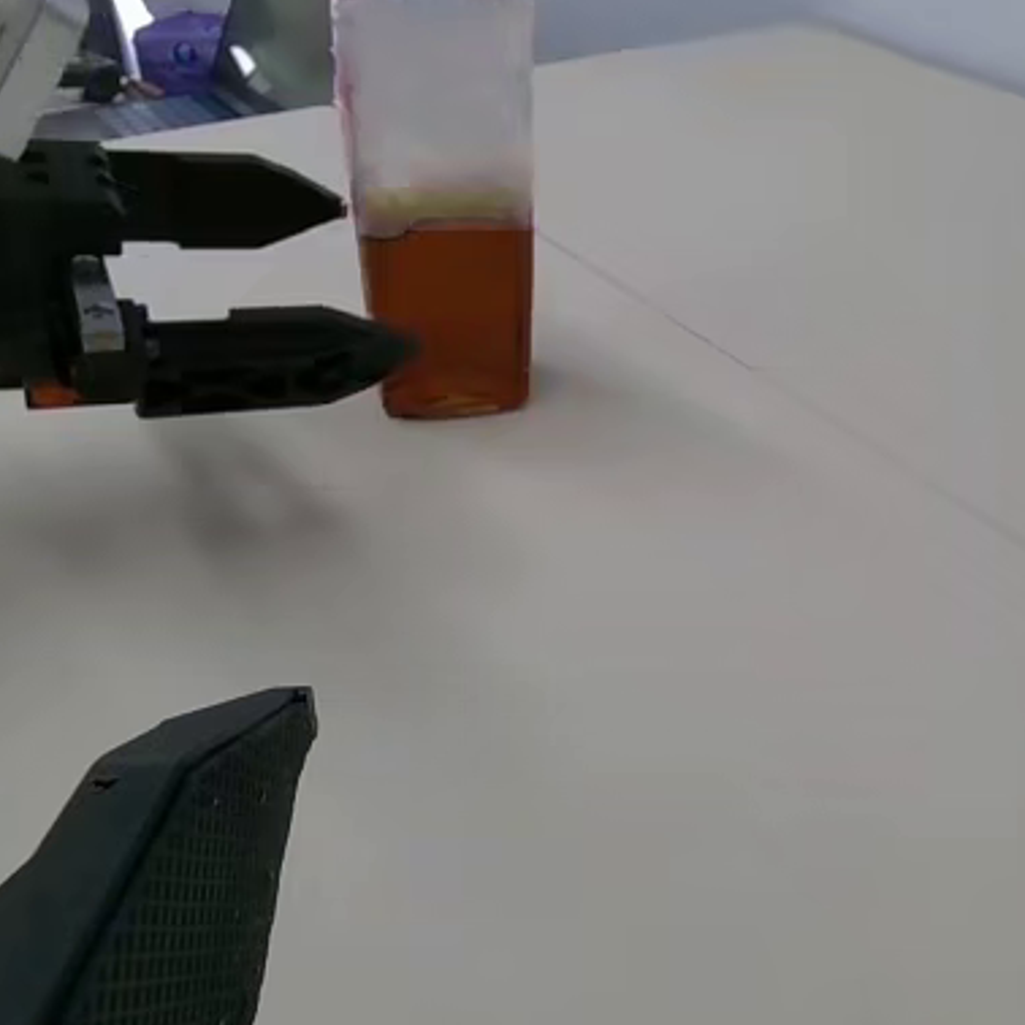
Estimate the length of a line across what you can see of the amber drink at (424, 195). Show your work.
Real size ≈ 5.3 cm
Edge pixels: (353, 195), (532, 195)
Size in pixels = 532 − 353 = 179 px
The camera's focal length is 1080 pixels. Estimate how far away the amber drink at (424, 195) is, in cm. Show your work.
Depth = focal length × real size ÷ size in pixels = 1080 × 5.3 ÷ 179 = 32.0 cm
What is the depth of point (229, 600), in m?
0.29
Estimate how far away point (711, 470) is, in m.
0.34
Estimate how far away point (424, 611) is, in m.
0.29
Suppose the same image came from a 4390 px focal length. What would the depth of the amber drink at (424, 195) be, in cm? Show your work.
Depth = focal length × real size ÷ size in pixels = 4390 × 5.3 ÷ 179 = 130.0 cm
